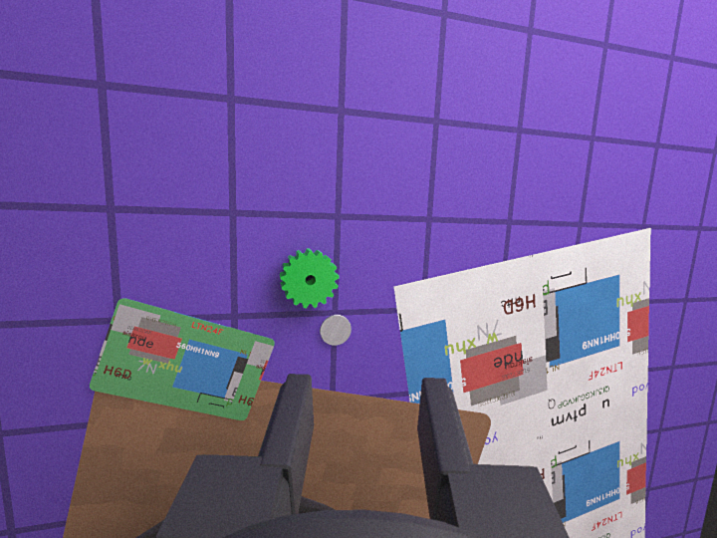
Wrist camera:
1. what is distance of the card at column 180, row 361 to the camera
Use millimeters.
209 millimeters
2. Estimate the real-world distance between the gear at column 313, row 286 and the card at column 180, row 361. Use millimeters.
86 millimeters
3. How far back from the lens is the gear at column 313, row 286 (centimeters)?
21.0 centimeters
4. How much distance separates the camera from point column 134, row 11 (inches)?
7.0 inches
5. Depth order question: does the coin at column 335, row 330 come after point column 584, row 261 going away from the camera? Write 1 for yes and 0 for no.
0
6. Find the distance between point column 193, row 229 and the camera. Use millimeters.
200 millimeters
